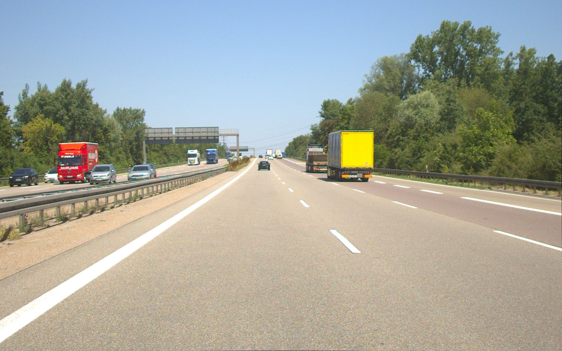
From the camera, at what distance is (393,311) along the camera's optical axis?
1043cm

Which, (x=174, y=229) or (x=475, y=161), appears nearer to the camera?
(x=174, y=229)

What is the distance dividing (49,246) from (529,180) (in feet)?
133

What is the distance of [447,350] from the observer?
27.4 feet

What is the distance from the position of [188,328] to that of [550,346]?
3.23 m

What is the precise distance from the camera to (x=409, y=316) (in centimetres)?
1000

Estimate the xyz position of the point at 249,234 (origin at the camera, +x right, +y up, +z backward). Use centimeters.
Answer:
(-63, -132, -2138)

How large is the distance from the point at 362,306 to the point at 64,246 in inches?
342

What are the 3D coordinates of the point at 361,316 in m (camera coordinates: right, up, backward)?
(0.83, -1.44, -10.08)

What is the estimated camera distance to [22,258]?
622 inches

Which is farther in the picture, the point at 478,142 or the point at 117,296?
the point at 478,142

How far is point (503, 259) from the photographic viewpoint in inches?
640

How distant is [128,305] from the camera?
10.7 m

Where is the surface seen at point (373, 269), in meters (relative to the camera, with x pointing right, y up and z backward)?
(1.35, -1.40, -14.45)

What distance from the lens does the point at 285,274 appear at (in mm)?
13740

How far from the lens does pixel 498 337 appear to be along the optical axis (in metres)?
8.90

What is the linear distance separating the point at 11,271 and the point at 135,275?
73.7 inches

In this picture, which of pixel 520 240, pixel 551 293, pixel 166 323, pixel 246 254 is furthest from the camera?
pixel 520 240

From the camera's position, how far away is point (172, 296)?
11442 mm

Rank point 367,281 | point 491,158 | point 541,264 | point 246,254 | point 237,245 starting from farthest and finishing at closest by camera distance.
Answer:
point 491,158
point 237,245
point 246,254
point 541,264
point 367,281

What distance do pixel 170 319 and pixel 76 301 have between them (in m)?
1.69

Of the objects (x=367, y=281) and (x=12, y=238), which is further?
(x=12, y=238)

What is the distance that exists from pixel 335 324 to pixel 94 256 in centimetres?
749
